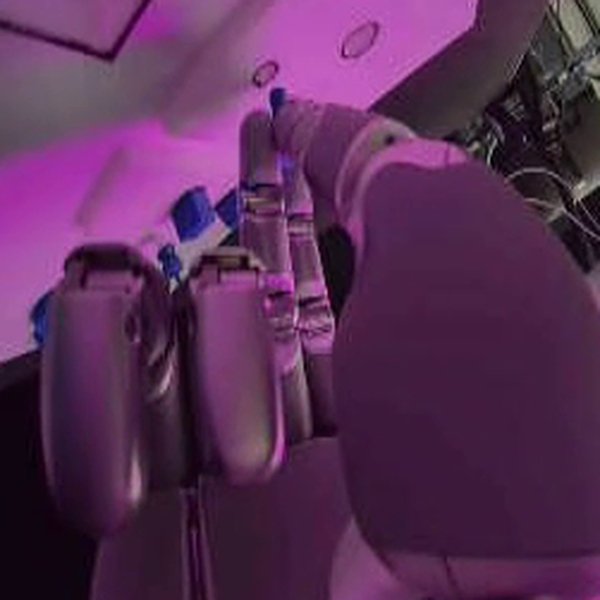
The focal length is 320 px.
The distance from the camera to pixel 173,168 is 15.4 centimeters.
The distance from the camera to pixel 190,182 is 17.4 centimeters.
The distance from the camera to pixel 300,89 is 15.1 centimeters.
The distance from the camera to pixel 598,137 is 96.0 centimeters.
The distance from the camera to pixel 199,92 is 11.7 centimeters.
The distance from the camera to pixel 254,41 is 10.6 centimeters.
